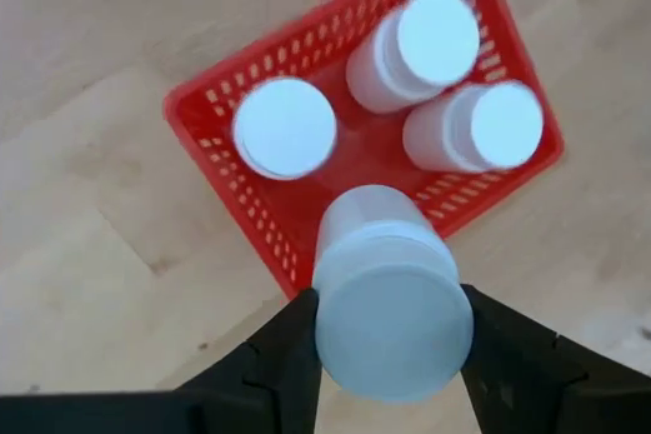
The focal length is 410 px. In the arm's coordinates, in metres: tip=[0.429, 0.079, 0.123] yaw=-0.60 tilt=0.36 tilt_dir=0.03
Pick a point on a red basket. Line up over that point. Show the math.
Red basket: at (276, 225)
Where the gripper would land: (383, 299)
Offset right in the picture ≈ -0.016 m
Offset up in the picture ≈ 0.008 m
Picture right, in the arm's axes = (cos(yaw), sin(yaw)) = (cos(-0.60), sin(-0.60)) = (0.825, -0.565)
Picture up, in the arm's axes = (-sin(yaw), cos(yaw)) = (0.565, 0.825)
Move = offset right × picture right + offset up × picture up = -0.016 × (0.825, -0.565) + 0.008 × (0.565, 0.825) = (-0.009, 0.016) m
Target = tip + move = (0.429, 0.079) + (-0.009, 0.016) = (0.420, 0.095) m
Length of the move = √((-0.009)² + 0.016²) = 0.018 m
Lined up before the move (within 0.02 m)? 0.018 < 0.02, so yes
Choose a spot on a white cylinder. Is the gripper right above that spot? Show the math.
White cylinder: at (474, 131)
Where the gripper would land: (383, 299)
Offset right in the picture ≈ 0.060 m
Offset up in the picture ≈ 0.050 m
Picture right, in the arm's axes = (cos(yaw), sin(yaw)) = (cos(-0.60), sin(-0.60)) = (0.825, -0.565)
Picture up, in the arm's axes = (-sin(yaw), cos(yaw)) = (0.565, 0.825)
Move = offset right × picture right + offset up × picture up = 0.060 × (0.825, -0.565) + 0.050 × (0.565, 0.825) = (0.078, 0.007) m
Target = tip + move = (0.429, 0.079) + (0.078, 0.007) = (0.507, 0.086) m
Length of the move = √(0.078² + 0.007²) = 0.078 m
Lined up (within 0.02 m)? 0.078 ≥ 0.02, so no
